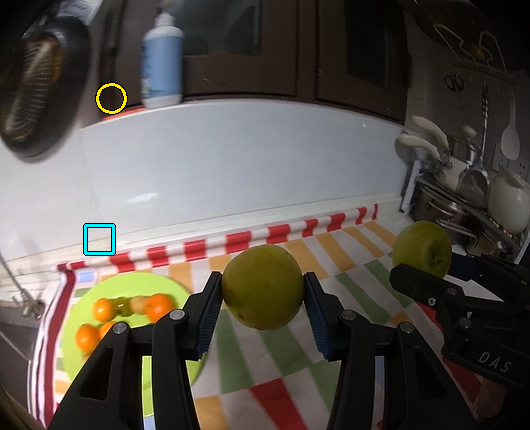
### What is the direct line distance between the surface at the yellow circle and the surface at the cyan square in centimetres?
About 24.5 centimeters, straight-line.

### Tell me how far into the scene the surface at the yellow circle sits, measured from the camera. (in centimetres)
The surface at the yellow circle sits about 21.8 centimeters away.

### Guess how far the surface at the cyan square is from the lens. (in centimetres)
Estimated at 27.1 centimeters.

